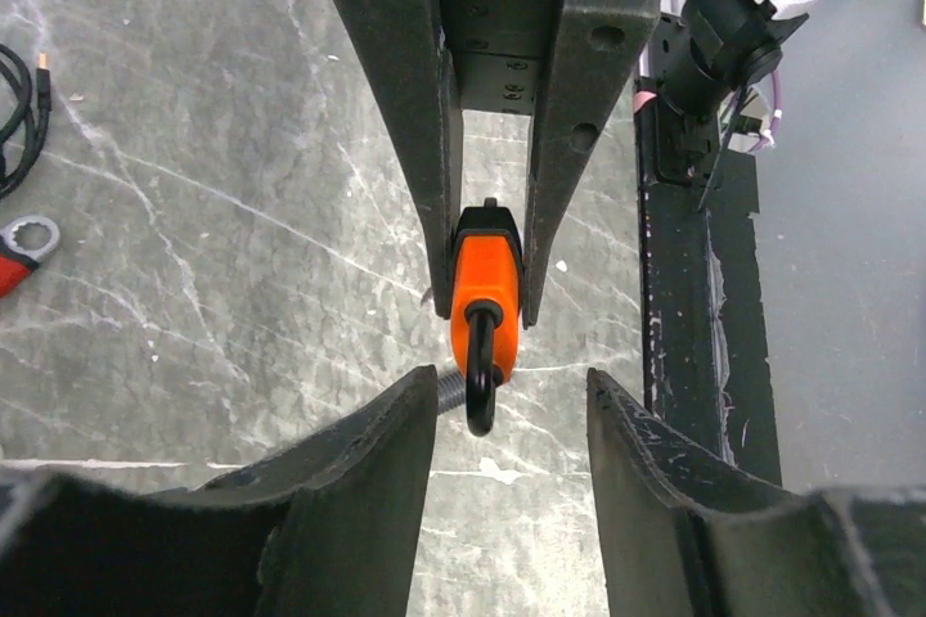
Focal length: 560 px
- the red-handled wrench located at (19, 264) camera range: 355 mm
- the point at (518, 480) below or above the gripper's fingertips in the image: below
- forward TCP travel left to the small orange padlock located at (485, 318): 17 mm
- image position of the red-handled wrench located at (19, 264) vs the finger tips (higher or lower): higher
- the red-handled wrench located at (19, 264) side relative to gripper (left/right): left
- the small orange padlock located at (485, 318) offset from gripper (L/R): left 8 mm
